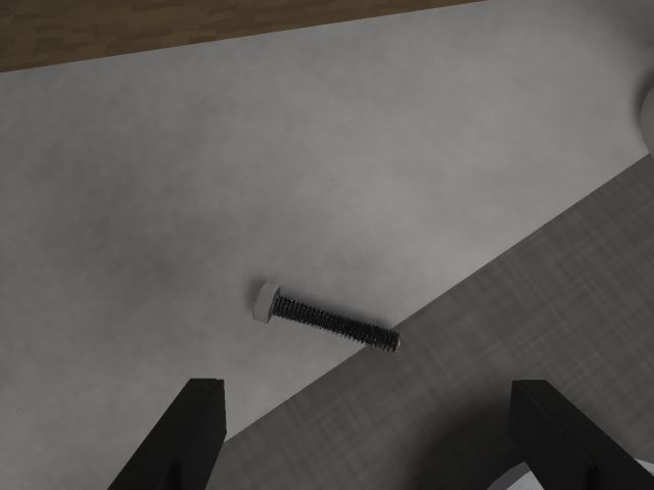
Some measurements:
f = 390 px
Find the distance between the bolt at column 302, row 313 and the camera. Give it in centimetres. Leave out the unit. -> 19.8
How far into the scene is point column 224, row 3, counting from the camera in centimetres? Leave out the unit. -> 139.6
Tell me by how much point column 143, row 9 is farther from the camera than point column 558, row 357. Give it in centimetres. Leave out the unit. -> 118.1
Depth of point column 498, row 0 from the viewer in centimetres? Leave out the unit. -> 26.1
Figure out whether point column 211, row 483 or point column 236, row 117 is nearer the camera. -> point column 211, row 483
What depth would a depth sensor at the camera report for point column 605, row 296 in centimetres? Leave out the unit. -> 21.5
